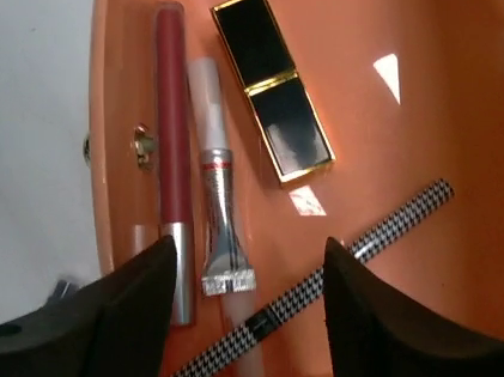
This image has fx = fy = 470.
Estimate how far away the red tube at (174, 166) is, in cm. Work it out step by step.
Real size ≈ 13.0 cm
Opposite edges: (168, 2), (180, 325)
Size in pixels = √((180 − 168)² + (325 − 2)²) = 323 px
Depth = focal length × real size / size in pixels = 470 × 13.0 / 323 = 18.9 cm
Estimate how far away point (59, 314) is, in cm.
8.6
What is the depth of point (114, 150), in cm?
13.0
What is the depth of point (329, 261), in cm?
12.5
